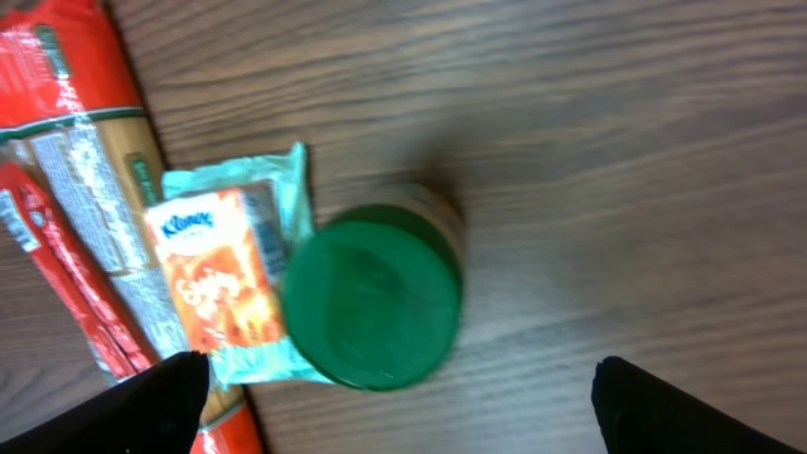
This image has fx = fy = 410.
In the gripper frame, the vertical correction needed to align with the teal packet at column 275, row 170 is 9 mm up.
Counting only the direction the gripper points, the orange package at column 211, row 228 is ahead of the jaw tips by 93 mm.
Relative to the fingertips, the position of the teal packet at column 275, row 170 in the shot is higher.
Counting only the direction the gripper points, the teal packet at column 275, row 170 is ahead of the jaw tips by 131 mm.
